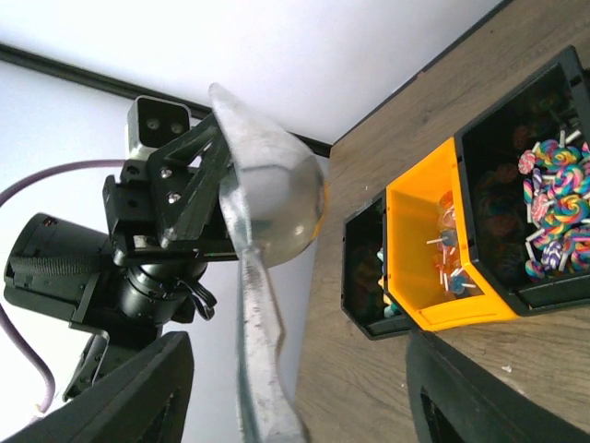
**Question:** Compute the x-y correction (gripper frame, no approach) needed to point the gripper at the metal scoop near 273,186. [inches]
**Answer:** left 0.3 / up 1.2

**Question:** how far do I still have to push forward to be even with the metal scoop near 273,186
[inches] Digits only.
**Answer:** 1.6

